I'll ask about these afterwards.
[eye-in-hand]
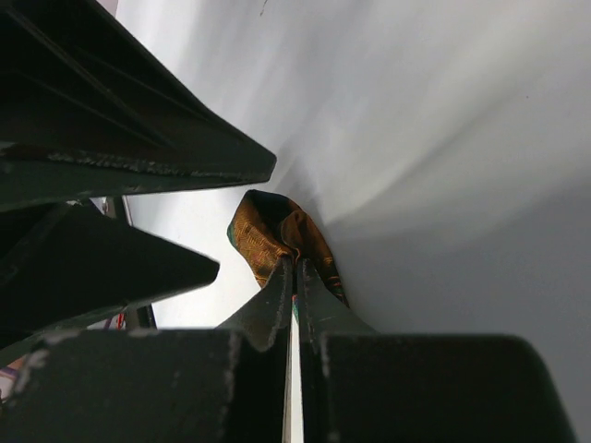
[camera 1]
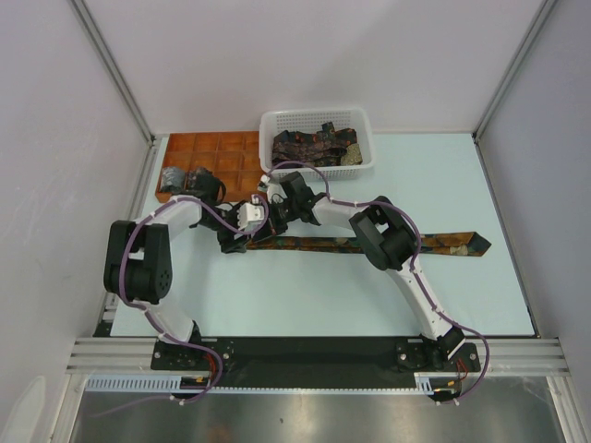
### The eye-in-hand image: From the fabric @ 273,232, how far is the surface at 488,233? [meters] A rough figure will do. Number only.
0.08

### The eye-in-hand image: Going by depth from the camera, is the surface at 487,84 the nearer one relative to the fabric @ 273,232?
Yes.

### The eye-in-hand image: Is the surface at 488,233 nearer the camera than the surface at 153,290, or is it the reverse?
surface at 488,233

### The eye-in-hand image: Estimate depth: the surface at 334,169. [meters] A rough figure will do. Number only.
0.15

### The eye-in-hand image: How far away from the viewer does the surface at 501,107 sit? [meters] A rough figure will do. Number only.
0.09

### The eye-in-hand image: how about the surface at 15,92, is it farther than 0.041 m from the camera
Yes.

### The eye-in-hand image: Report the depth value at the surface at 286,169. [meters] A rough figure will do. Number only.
0.17

